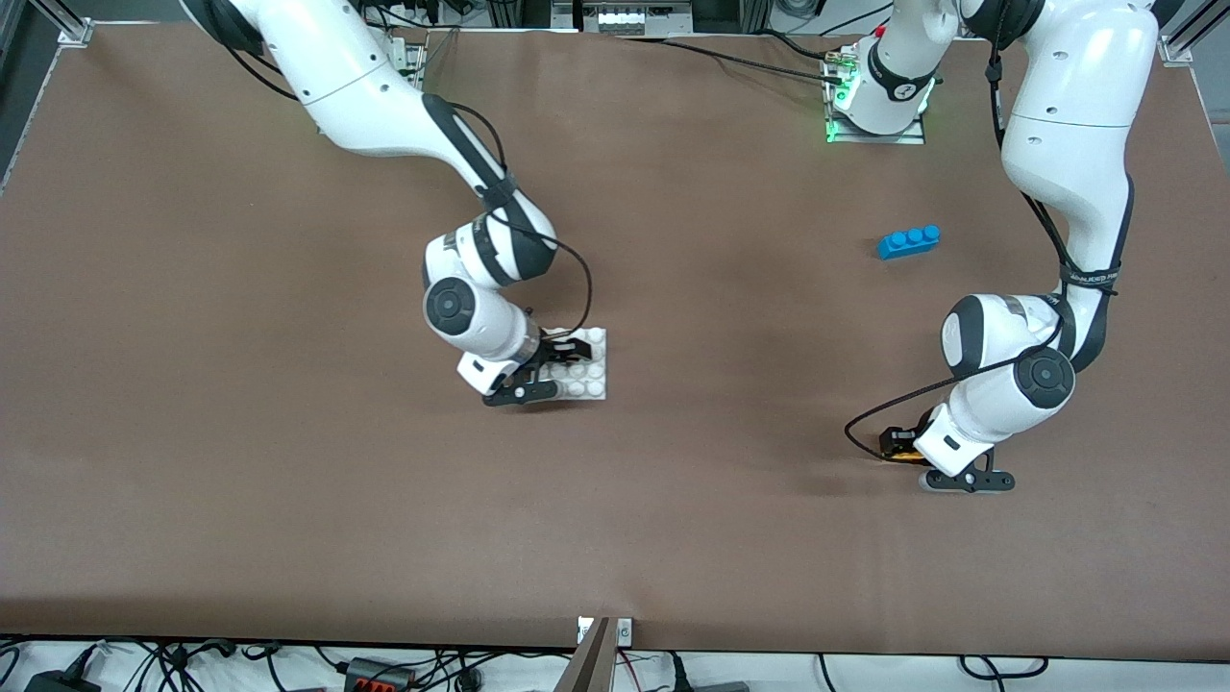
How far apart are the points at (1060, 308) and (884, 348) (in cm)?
36.7
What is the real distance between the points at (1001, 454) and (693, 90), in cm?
88.7
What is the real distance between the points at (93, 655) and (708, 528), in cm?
97.1
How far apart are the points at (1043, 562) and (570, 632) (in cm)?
75.6
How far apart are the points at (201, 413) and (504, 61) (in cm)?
89.6
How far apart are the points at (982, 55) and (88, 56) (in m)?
1.895
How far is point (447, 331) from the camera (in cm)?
76.3
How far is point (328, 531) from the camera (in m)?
1.014
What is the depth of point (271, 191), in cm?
122.2
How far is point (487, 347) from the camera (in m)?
0.809
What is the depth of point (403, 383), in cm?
109.5
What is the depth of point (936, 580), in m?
0.990
